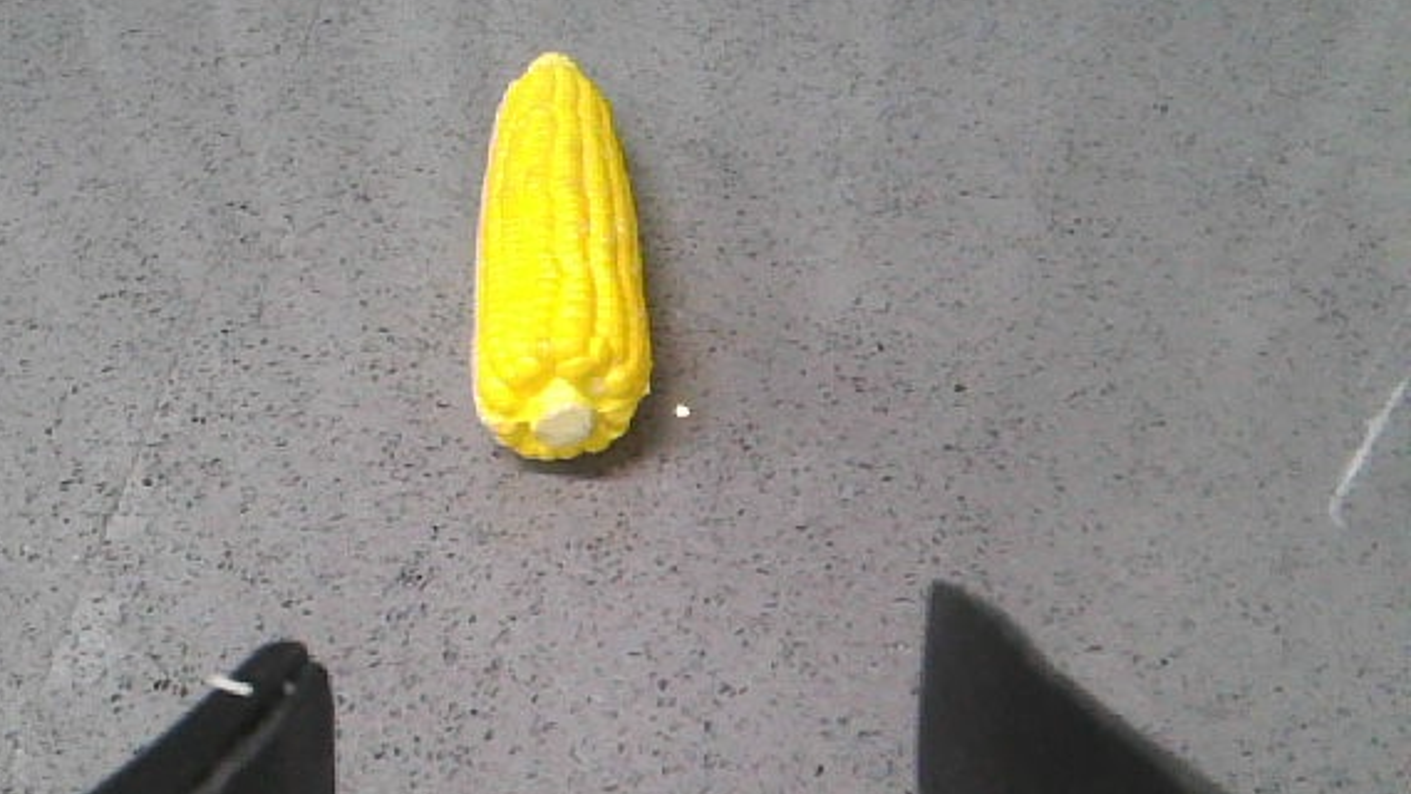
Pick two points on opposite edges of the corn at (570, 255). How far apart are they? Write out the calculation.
True span ≈ 4.6 cm
Endpoints: (477, 255), (638, 255)
Span in pixels = 638 - 477 = 161 px
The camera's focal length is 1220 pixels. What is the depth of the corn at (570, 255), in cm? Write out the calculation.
Distance = focal length × true span / span in pixels = 1220 × 4.6 / 161 = 34.9 cm
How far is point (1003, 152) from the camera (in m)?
0.443
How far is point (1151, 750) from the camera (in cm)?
8.8
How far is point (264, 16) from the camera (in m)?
0.515
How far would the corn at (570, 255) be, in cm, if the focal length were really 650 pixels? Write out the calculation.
Distance = focal length × true span / span in pixels = 650 × 4.6 / 161 = 18.6 cm
